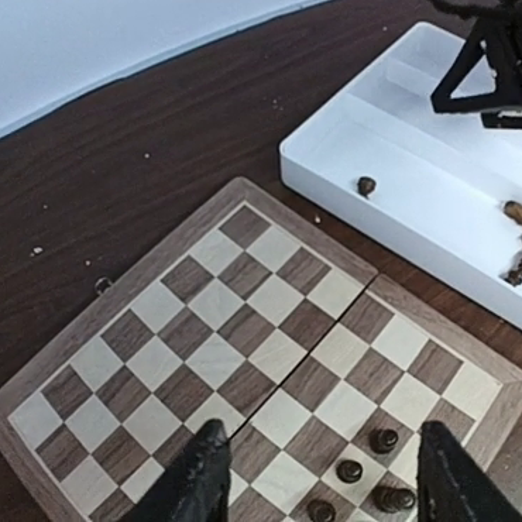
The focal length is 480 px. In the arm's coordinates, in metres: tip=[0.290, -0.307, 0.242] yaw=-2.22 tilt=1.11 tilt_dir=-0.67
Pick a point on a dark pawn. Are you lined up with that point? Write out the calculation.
Dark pawn: pixel (350, 471)
Where the gripper would land, going straight down: (311, 496)
Offset right in the picture ~ 0.023 m
Offset up in the picture ~ 0.015 m
Picture right, in the arm's axes = (cos(yaw), sin(yaw)) = (cos(-2.22), sin(-2.22)) = (-0.605, -0.797)
Picture up, in the arm's axes = (-sin(yaw), cos(yaw)) = (0.797, -0.605)
Move = offset right * picture right + offset up * picture up = 0.023 * (-0.605, -0.797) + 0.015 * (0.797, -0.605) = (-0.002, -0.027) m
New position = tip + move = (0.290, -0.307) + (-0.002, -0.027) = (0.288, -0.334) m
Distance to move = sqrt((-0.002)**2 + (-0.027)**2) = 0.027 m
Lined up (within 0.02 m)? 0.027 >= 0.02, so no
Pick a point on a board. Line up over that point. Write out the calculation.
Board: pixel (249, 323)
Where the gripper would land, going straight down: (311, 496)
Offset right in the picture ~ -0.045 m
Offset up in the picture ~ 0.116 m
Picture right, in the arm's axes = (cos(yaw), sin(yaw)) = (cos(-2.22), sin(-2.22)) = (-0.605, -0.797)
Picture up, in the arm's axes = (-sin(yaw), cos(yaw)) = (0.797, -0.605)
Move = offset right * picture right + offset up * picture up = -0.045 * (-0.605, -0.797) + 0.116 * (0.797, -0.605) = (0.120, -0.034) m
New position = tip + move = (0.290, -0.307) + (0.120, -0.034) = (0.410, -0.341) m
Distance to move = sqrt(0.120**2 + (-0.034)**2) = 0.125 m
Lined up already (within 0.02 m)? 0.125 >= 0.02, so no
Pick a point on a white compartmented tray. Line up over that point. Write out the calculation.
White compartmented tray: pixel (446, 172)
Where the gripper would land, going straight down: (311, 496)
Offset right in the picture ~ 0.121 m
Offset up in the picture ~ 0.277 m
Picture right, in the arm's axes = (cos(yaw), sin(yaw)) = (cos(-2.22), sin(-2.22)) = (-0.605, -0.797)
Picture up, in the arm's axes = (-sin(yaw), cos(yaw)) = (0.797, -0.605)
Move = offset right * picture right + offset up * picture up = 0.121 * (-0.605, -0.797) + 0.277 * (0.797, -0.605) = (0.148, -0.264) m
New position = tip + move = (0.290, -0.307) + (0.148, -0.264) = (0.438, -0.571) m
Distance to move = sqrt(0.148**2 + (-0.264)**2) = 0.303 m
Lined up already (within 0.02 m)? 0.303 >= 0.02, so no
